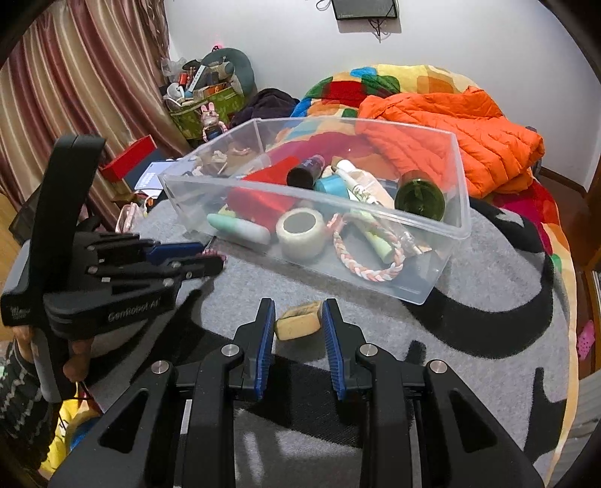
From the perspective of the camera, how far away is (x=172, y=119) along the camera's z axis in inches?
60.23

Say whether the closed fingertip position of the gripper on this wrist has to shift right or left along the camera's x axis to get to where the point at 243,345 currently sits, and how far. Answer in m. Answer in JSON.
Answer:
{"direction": "left", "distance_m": 0.021}

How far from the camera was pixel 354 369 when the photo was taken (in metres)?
0.07

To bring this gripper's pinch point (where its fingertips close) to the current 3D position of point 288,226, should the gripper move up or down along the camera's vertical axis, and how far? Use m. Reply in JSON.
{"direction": "up", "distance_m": 0.051}

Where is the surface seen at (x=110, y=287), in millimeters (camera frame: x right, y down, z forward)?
(-100, 21, 94)

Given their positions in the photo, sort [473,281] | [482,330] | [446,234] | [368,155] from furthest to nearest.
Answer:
[368,155], [473,281], [482,330], [446,234]

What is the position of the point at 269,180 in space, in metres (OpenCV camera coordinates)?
(-0.026, -0.066, 0.217)

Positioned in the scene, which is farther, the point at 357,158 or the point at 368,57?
the point at 368,57

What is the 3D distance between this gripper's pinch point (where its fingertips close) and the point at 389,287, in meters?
0.06

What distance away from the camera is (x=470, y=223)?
85 millimetres

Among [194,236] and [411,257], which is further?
[194,236]

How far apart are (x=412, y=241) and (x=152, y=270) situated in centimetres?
15.5

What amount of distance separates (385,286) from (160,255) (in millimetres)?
177

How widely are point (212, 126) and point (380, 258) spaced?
46.84 inches

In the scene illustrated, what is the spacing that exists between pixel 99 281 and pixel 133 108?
1915 mm

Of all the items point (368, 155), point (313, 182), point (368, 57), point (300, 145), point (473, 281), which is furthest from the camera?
point (368, 57)

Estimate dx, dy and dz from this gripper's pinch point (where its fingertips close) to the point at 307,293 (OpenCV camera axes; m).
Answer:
(0.008, -0.005, 0.036)

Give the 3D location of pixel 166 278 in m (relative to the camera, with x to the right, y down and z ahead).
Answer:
(-0.084, 0.019, 0.134)

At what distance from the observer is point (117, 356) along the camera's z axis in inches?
5.61

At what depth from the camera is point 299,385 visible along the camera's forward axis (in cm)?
11.9

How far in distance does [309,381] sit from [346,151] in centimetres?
23.5

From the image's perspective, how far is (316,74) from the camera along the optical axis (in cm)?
134.9

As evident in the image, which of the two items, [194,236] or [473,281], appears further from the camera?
[194,236]

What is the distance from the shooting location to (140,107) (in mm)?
1222

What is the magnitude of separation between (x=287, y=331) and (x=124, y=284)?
0.10 m

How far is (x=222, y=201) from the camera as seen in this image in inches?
6.57

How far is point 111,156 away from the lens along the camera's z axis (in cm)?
120.4
